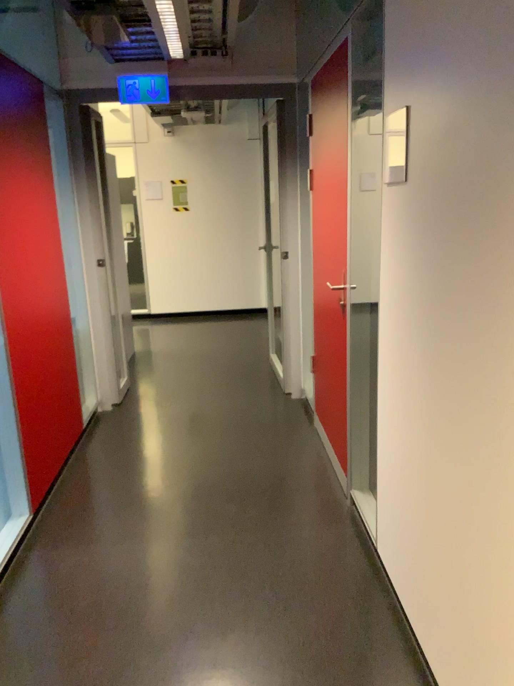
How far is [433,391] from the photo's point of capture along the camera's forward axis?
5.10 feet

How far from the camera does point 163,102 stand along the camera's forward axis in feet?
12.2

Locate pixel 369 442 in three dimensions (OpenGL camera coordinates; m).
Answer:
(0.50, -0.47, -2.55)

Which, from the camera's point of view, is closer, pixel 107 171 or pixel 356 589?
pixel 356 589

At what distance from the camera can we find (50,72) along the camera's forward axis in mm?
3633

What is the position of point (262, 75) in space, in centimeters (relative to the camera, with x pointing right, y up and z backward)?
(4, 168, -369)

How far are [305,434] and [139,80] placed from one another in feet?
8.19

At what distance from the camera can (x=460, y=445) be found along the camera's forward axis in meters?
1.39

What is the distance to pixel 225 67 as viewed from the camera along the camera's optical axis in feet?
12.0

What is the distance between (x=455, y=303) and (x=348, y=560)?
4.54 feet

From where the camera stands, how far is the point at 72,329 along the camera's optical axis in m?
3.47

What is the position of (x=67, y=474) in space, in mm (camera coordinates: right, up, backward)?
(-1045, -767, -3168)

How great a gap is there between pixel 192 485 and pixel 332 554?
92cm

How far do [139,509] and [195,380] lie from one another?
2.01 meters

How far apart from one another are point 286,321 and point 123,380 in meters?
1.37

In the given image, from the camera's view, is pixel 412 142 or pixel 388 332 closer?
pixel 412 142

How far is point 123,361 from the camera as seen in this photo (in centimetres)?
450

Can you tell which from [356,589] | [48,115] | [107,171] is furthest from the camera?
[107,171]

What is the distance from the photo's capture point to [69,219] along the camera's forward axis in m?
3.50

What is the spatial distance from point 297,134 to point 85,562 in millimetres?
2941

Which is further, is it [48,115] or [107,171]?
[107,171]

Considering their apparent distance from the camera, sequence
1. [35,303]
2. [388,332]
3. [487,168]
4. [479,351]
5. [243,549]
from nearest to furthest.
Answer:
[487,168] → [479,351] → [388,332] → [243,549] → [35,303]

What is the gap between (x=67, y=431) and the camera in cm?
326
